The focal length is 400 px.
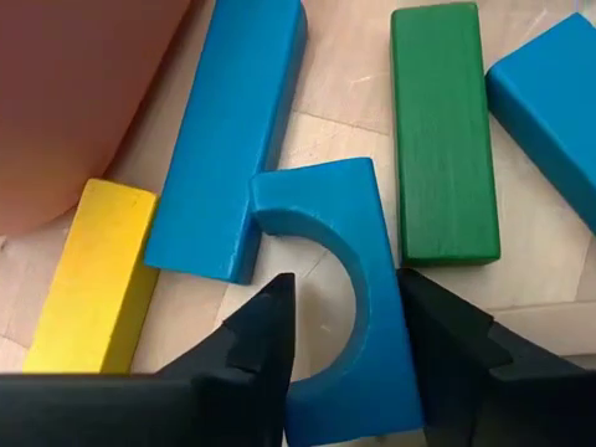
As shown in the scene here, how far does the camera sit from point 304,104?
13.4 centimetres

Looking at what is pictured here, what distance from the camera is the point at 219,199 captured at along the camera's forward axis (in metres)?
0.116

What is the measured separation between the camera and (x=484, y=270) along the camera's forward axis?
113 mm

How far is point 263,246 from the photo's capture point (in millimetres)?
125

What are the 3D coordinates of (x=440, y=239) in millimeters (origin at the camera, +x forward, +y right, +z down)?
(104, 37, 4)

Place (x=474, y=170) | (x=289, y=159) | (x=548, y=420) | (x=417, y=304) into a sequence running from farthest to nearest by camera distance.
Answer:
(x=289, y=159) → (x=474, y=170) → (x=417, y=304) → (x=548, y=420)

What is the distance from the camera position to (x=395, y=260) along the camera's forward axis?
11.7 centimetres

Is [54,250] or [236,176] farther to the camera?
[54,250]

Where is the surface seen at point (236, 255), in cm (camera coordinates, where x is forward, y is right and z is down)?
(11.2, -1.7, 0.9)

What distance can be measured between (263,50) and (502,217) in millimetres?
87

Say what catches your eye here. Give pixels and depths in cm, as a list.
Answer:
- blue arch-shaped block [330,204]: 9.9 cm
- yellow block [90,286]: 11.9 cm

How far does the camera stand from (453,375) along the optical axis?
0.223 ft

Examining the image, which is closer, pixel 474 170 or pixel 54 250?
pixel 474 170

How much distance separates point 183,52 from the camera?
147 millimetres

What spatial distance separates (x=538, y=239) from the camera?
11.2 cm

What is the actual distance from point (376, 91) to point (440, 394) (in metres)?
0.094

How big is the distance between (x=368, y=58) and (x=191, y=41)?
0.065 m

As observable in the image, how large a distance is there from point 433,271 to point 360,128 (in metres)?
0.050
